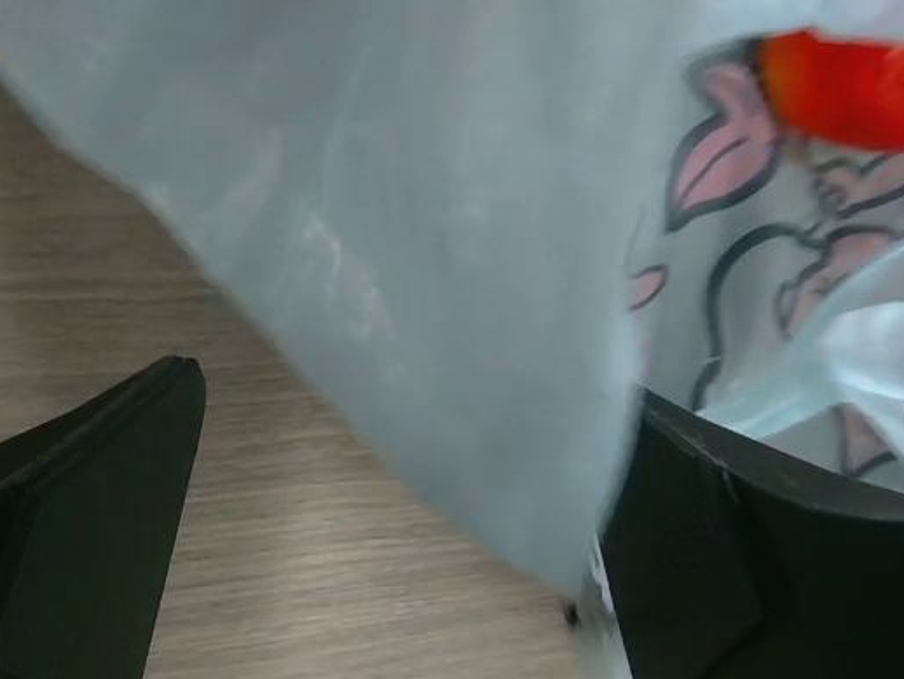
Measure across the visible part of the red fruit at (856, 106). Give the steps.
True span ≈ 3.5 cm
Edge pixels: (853, 147), (861, 41)
Span in pixels = √((861 - 853)² + (147 - 41)²) = 106 px
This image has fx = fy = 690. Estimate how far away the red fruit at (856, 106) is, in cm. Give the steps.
Distance from the camera = focal length · true span / span in pixels = 690 · 3.5 / 106 = 22.8 cm
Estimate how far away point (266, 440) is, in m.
0.222
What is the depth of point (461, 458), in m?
0.236
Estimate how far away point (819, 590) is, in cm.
6.5
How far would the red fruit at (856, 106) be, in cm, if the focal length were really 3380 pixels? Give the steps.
Distance from the camera = focal length · true span / span in pixels = 3380 · 3.5 / 106 = 111.6 cm
